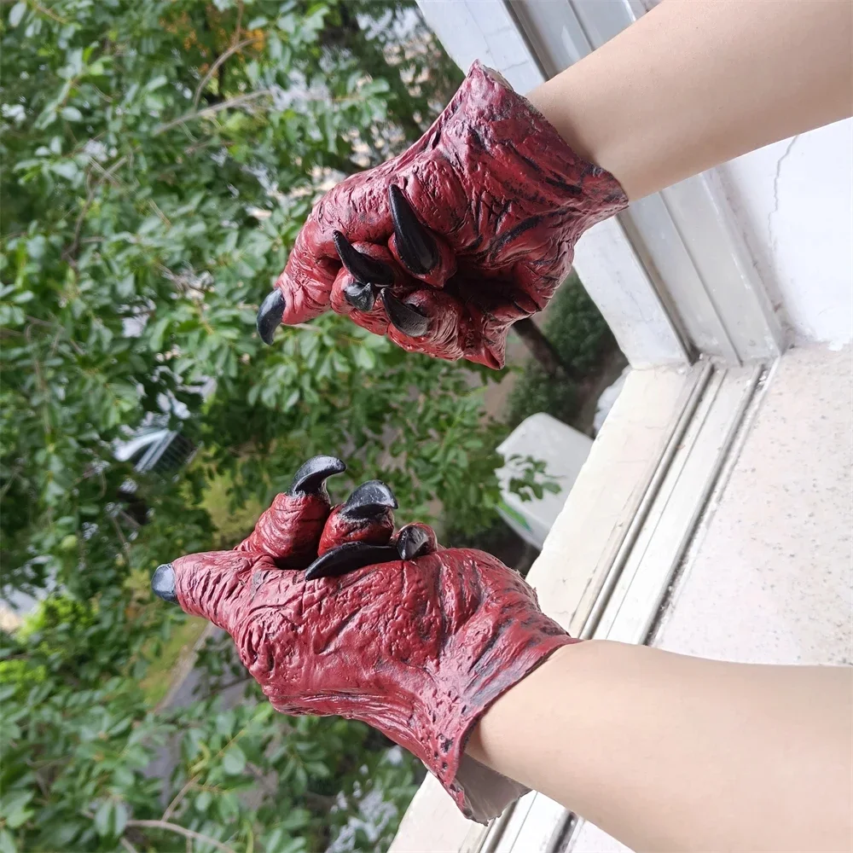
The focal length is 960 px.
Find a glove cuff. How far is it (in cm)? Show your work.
Position in the image: (473, 680)
Endpoints: (443, 785), (504, 567)
Size in pixels = sqrt((504 - 443)^2 + (785 - 567)^2) = 226 px
Actual size: about 9.4 cm
Depth = focal length * actual size / size in pixels = 960 * 9.4 / 226 = 39.9 cm
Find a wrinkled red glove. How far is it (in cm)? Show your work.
Position in the image: (374, 623)
Endpoints: (189, 555), (500, 695)
Size in pixels = sqrt((500 - 189)^2 + (695 - 555)^2) = 341 px
Actual size: about 14.7 cm
Depth = focal length * actual size / size in pixels = 960 * 14.7 / 341 = 41.4 cm
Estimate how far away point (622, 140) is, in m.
0.43
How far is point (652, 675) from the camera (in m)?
0.36
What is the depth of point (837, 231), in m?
0.60
